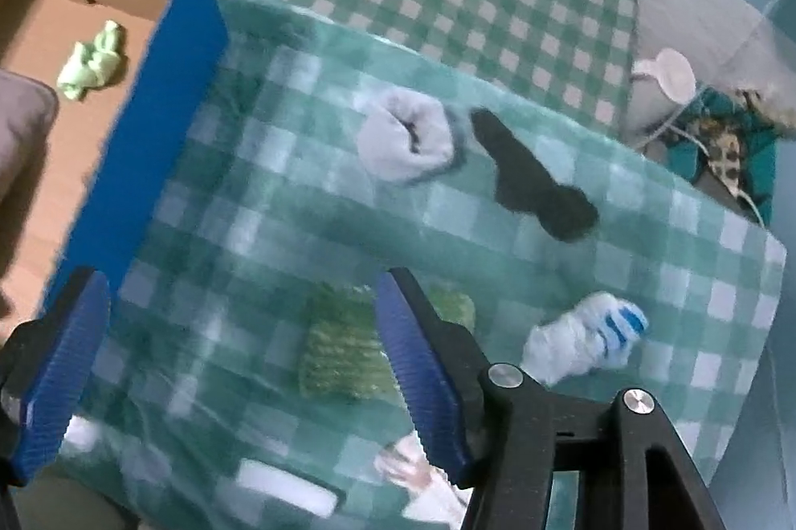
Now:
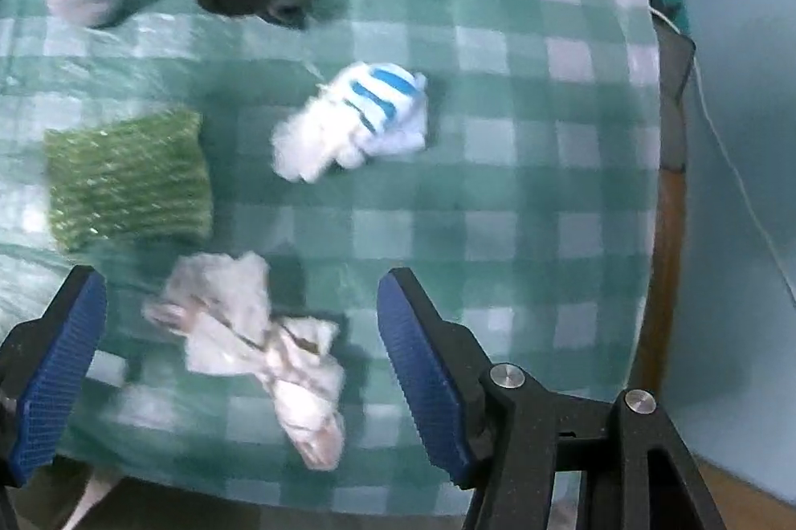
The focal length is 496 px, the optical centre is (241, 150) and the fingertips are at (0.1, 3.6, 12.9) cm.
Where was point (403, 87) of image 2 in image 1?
[637, 326]
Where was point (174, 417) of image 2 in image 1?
out of view
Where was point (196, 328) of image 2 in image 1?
[429, 487]
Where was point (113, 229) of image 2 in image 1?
[368, 388]
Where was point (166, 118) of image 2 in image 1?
[443, 297]
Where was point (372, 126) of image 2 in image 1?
[607, 352]
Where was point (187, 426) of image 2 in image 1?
out of view
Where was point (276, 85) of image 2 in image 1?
[532, 287]
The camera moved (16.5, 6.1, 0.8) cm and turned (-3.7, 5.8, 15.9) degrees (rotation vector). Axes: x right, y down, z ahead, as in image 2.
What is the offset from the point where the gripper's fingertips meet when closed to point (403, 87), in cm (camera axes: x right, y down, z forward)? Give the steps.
Match in image 1: (637, 326)
Lens distortion: too large to triangulate
Estimated depth ≈ 24.9 cm
Right of the camera ≈ 8.5 cm
Down from the camera ≈ -3.3 cm
Offset = (right, down, depth) - fingertips = (8.5, -3.3, 24.9) - (0.1, 3.6, 12.9) = (8.4, -6.9, 12.0) cm
Between the fingers? no
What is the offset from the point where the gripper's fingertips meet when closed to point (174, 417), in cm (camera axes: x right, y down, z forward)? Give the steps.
Match in image 1: out of view, so can't triangulate
Estimated depth ≈ 27.7 cm
Right of the camera ≈ -4.2 cm
Down from the camera ≈ 16.8 cm
Offset = (right, down, depth) - fingertips = (-4.2, 16.8, 27.7) - (0.1, 3.6, 12.9) = (-4.3, 13.2, 14.8) cm
Between the fingers? no
